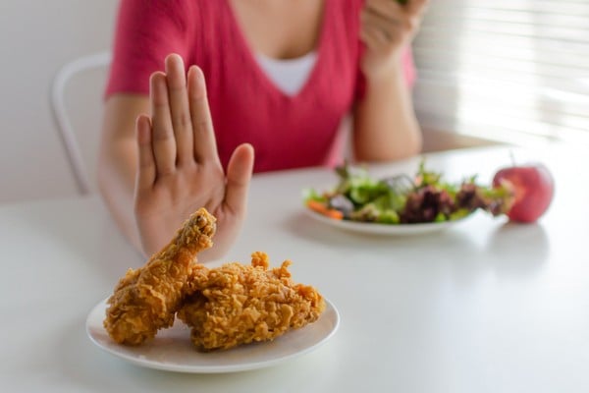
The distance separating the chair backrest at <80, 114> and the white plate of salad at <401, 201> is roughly one hundred fifteen centimetres.
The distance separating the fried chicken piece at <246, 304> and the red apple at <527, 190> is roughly fifty centimetres.
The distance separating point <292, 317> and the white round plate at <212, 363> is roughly eight centimetres.
